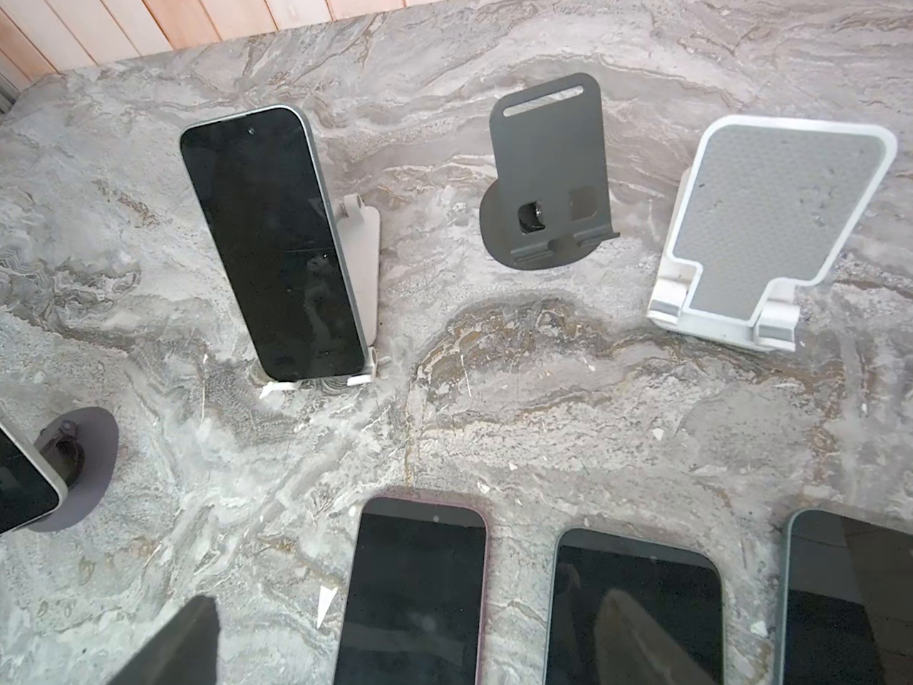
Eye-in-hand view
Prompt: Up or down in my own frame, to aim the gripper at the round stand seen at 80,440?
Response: down

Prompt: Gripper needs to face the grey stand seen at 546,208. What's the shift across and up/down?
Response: right: 8.3 cm, up: 3.0 cm

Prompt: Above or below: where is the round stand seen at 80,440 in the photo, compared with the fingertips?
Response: above

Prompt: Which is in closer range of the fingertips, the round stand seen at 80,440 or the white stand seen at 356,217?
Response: the white stand

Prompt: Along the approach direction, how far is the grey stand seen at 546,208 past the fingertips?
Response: 21.3 cm

